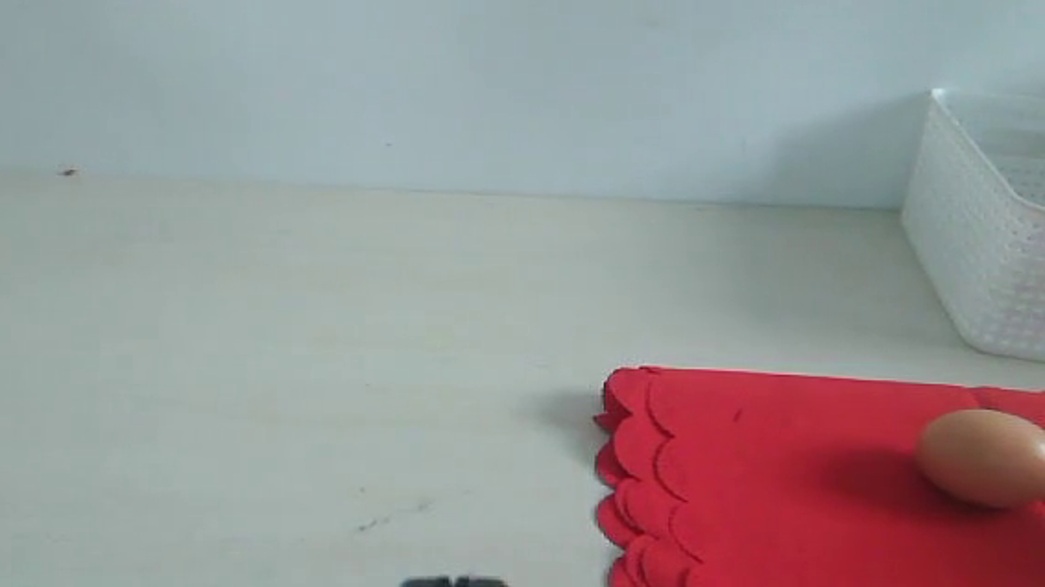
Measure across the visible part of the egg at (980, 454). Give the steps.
Real size ≈ 4.1 cm
Edges: (980, 408), (980, 504)
Apparent size = 504 - 408 = 96 px
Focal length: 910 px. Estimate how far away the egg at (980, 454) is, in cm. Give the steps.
Depth = focal length × real size / apparent size = 910 × 4.1 / 96 = 38.9 cm
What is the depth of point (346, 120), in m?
0.633
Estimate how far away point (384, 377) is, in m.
0.464
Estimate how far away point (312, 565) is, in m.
0.356
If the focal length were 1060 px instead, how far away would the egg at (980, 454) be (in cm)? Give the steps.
Depth = focal length × real size / apparent size = 1060 × 4.1 / 96 = 45.3 cm
